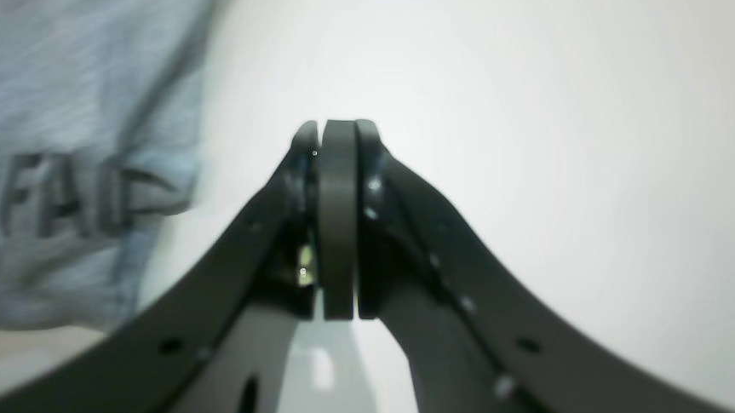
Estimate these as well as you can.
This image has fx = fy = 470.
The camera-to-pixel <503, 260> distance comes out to 21.6 centimeters.
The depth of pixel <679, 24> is 22.3 centimeters.
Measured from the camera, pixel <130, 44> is 20.0 centimeters away.
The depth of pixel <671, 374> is 21.7 centimeters.
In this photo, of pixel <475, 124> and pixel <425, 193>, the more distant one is pixel <475, 124>.
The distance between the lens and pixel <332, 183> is 9.0 centimeters.
